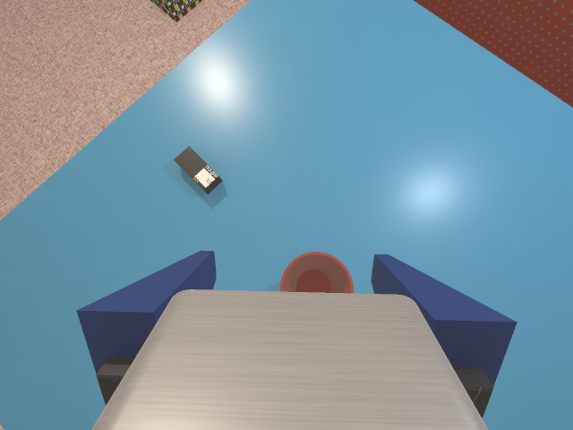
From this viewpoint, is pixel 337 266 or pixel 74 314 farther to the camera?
pixel 74 314

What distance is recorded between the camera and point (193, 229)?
16.93 inches

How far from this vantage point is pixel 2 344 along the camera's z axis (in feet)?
1.346

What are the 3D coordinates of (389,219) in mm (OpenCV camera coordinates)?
(143, 7, 417)

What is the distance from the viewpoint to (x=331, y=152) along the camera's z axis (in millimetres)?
444

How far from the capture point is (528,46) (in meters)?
0.479

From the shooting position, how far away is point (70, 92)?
1.495m

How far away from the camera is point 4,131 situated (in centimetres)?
146.8

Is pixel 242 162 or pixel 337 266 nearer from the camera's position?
pixel 337 266

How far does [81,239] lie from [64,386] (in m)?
0.193

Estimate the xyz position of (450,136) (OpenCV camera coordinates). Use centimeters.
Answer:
(23.9, -11.4, 43.9)

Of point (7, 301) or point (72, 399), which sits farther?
point (7, 301)

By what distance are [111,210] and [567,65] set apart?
72.2cm

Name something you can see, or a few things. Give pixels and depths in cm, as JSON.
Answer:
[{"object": "cup", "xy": [316, 275], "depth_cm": 40.3}, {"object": "box", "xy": [198, 169], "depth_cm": 42.6}]

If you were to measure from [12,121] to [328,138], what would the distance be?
1.775 metres

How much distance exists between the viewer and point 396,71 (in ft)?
1.532

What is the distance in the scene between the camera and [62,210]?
1.470 ft

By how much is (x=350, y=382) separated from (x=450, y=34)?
59.1 centimetres
